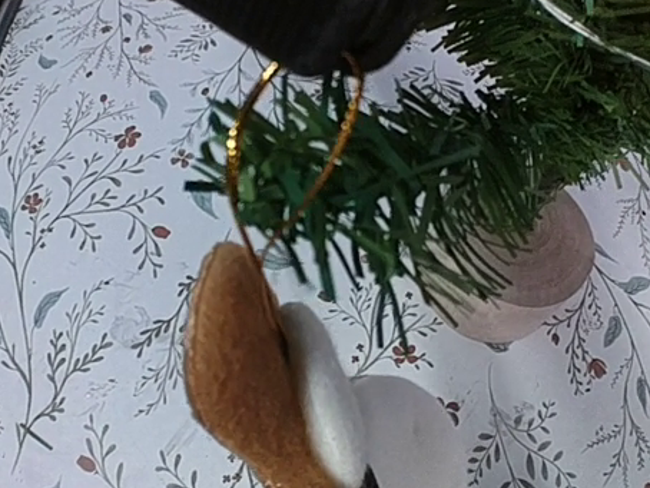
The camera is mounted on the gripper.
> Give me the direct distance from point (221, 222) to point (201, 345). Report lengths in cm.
21.3 centimeters
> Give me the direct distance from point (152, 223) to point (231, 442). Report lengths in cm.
22.7 centimeters
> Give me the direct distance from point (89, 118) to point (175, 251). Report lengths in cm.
13.5 centimeters
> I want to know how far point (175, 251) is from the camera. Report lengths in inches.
10.3 inches
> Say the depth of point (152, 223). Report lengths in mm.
270 millimeters
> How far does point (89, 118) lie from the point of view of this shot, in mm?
311 millimeters
